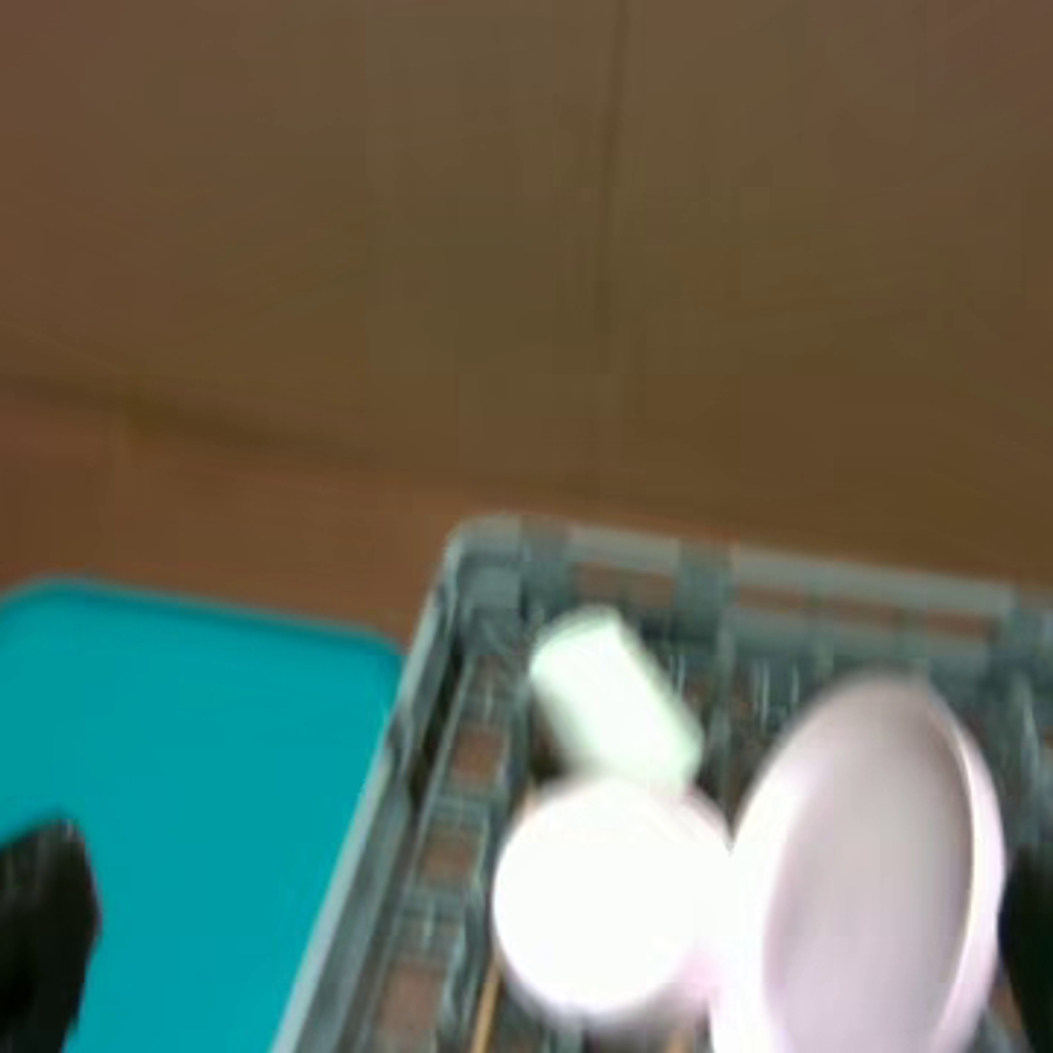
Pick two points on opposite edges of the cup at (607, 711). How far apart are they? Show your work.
Actual size ≈ 6.9 cm
Edge pixels: (553, 747), (666, 674)
Size in pixels = √((666 − 553)² + (747 − 674)²) = 135 px
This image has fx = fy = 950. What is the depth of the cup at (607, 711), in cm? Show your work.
Depth = focal length × actual size / size in pixels = 950 × 6.9 / 135 = 48.6 cm
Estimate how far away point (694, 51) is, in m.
0.48
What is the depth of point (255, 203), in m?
0.63
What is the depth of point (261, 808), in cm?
54.8
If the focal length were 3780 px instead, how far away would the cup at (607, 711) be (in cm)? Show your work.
Depth = focal length × actual size / size in pixels = 3780 × 6.9 / 135 = 193.2 cm
